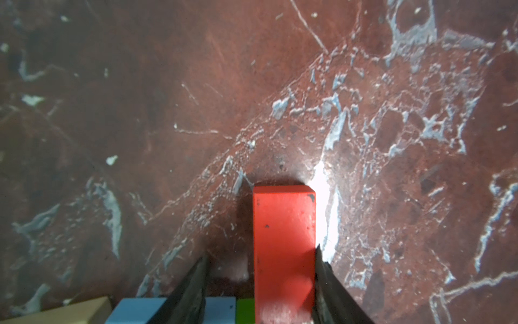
**How far do the fingertips need to slide left or right to match up with the red block at (283,204)?**
11 mm right.

**Find the left/right offset of the light-blue block at (133,311) relative to the tips of the gripper.
(a) 62 mm left
(b) 62 mm right**
(a) 62 mm left

